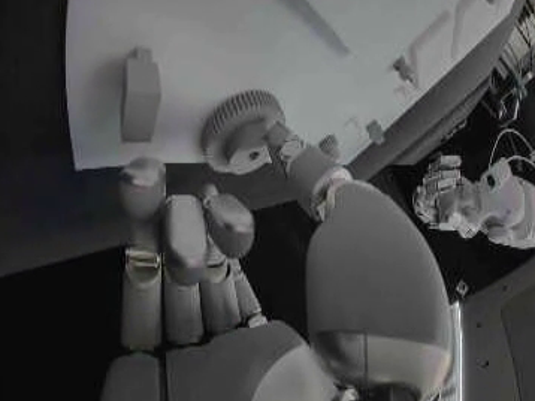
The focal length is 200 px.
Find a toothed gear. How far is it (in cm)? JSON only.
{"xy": [232, 139], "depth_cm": 11.7}
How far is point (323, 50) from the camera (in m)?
0.11
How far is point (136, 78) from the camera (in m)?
0.05
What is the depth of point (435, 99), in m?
0.32
